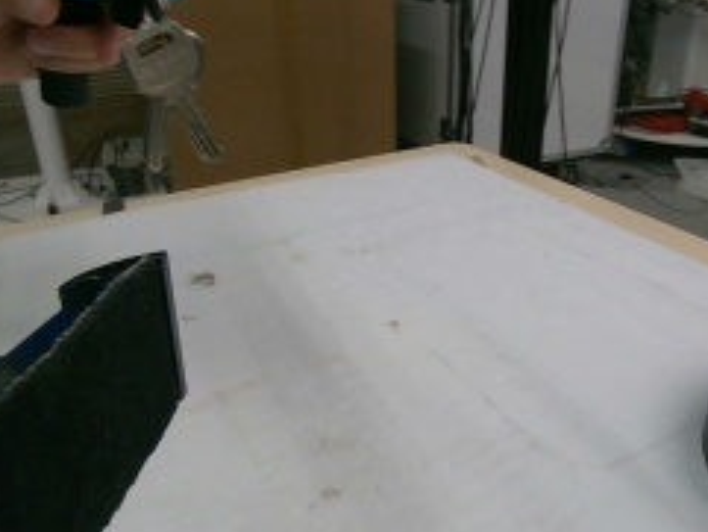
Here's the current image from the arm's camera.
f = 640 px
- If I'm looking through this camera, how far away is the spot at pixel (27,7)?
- 0.9 feet
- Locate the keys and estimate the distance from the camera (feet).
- (171,72), 0.8 feet
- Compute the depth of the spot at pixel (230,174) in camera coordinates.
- 6.8 feet
